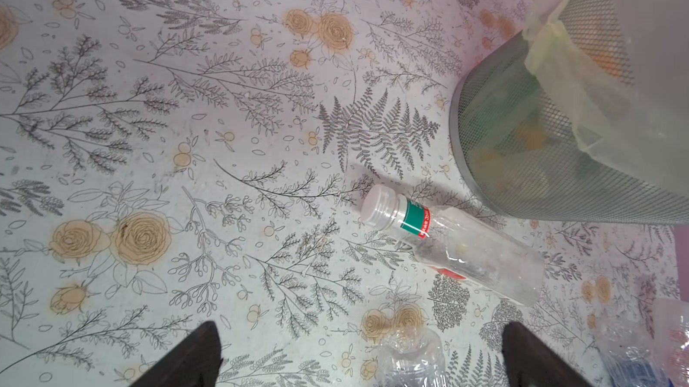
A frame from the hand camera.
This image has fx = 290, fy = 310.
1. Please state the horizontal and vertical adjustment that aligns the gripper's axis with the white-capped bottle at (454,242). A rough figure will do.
right 8 centimetres / down 10 centimetres
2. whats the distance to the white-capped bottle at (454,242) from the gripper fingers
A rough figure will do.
about 20 centimetres
